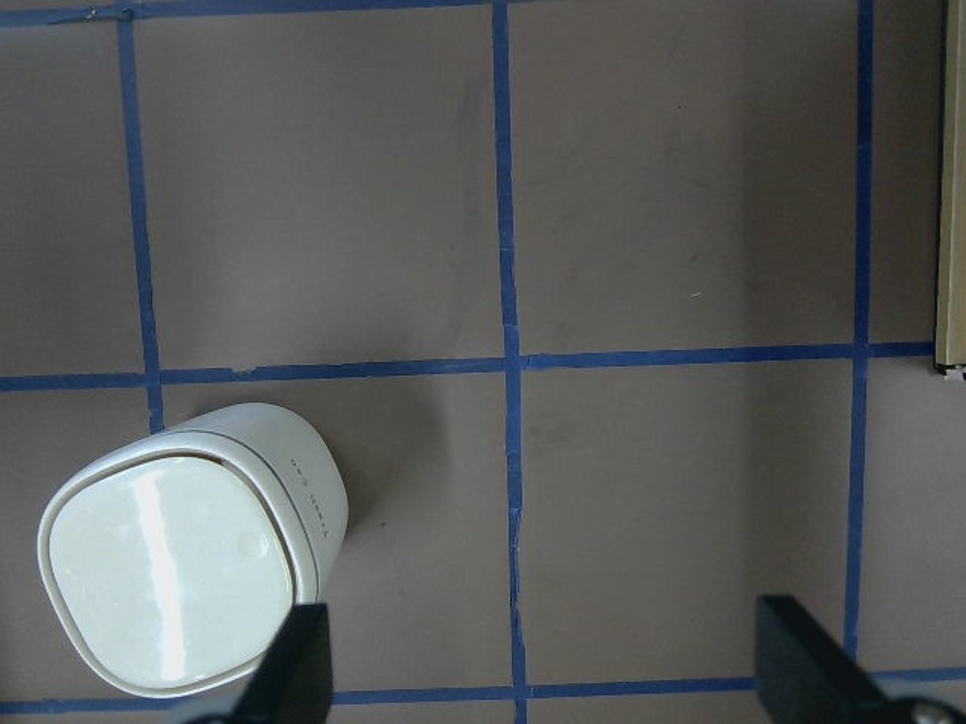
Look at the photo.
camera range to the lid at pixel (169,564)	0.348 metres
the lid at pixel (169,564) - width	0.115 metres
